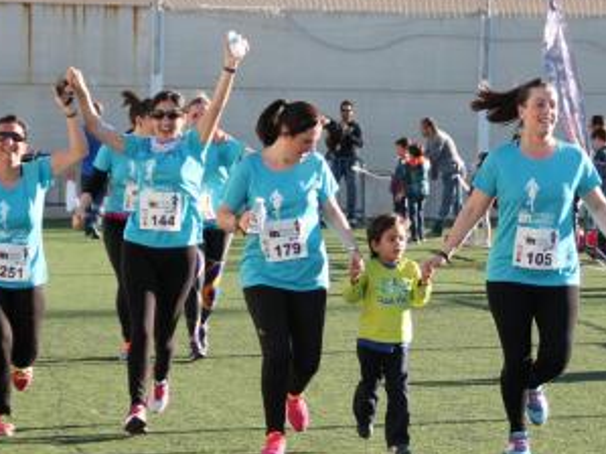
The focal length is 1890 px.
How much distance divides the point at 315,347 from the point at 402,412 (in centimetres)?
54

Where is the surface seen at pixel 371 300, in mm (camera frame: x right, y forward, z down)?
(347, 9514, 372)

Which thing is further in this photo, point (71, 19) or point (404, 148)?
point (71, 19)

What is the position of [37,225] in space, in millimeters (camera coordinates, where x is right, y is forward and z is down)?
(-1398, 9924, -6)

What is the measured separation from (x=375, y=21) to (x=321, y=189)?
2271 cm

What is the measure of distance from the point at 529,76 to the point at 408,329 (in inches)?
898

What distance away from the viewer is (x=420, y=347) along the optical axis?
1389cm

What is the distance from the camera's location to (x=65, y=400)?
11077mm

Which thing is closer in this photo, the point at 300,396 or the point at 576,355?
the point at 300,396

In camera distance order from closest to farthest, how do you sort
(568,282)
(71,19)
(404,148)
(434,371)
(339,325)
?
(568,282), (434,371), (339,325), (404,148), (71,19)

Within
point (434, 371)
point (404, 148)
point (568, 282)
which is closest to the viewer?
point (568, 282)

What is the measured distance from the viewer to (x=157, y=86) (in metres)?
30.9

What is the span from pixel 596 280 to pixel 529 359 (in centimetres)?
1105

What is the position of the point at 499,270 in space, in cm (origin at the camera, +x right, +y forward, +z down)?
(95, 914, 21)

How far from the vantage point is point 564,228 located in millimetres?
9055

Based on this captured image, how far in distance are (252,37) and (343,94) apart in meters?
1.80

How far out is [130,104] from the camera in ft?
38.2

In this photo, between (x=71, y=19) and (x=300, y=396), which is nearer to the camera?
(x=300, y=396)

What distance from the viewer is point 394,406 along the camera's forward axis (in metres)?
9.30

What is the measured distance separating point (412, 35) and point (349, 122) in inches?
136

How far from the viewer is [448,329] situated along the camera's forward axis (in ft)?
49.8

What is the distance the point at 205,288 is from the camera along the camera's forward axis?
1321 centimetres

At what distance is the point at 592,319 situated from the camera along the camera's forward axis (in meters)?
16.0
